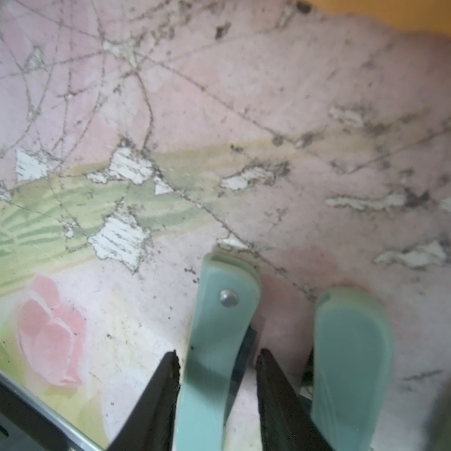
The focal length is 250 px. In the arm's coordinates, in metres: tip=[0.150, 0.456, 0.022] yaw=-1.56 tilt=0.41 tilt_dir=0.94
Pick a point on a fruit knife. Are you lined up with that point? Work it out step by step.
Fruit knife: at (220, 312)
Spot straight below the gripper: (215, 365)
Offset right in the image ≈ 0.002 m
Offset up in the image ≈ 0.022 m
Image right, in the arm's axes = (cos(yaw), sin(yaw)) = (cos(-1.56), sin(-1.56)) = (0.011, -1.000)
Image up, in the arm's axes = (-sin(yaw), cos(yaw)) = (1.000, 0.011)
Move = offset right × image right + offset up × image up = 0.002 × (0.011, -1.000) + 0.022 × (1.000, 0.011) = (0.022, -0.002) m
New position = tip + move = (0.150, 0.456) + (0.022, -0.002) = (0.172, 0.454) m
Distance to move = √(0.022² + (-0.002)²) = 0.022 m
Lined up (within 0.02 m)? 0.022 ≥ 0.02, so no
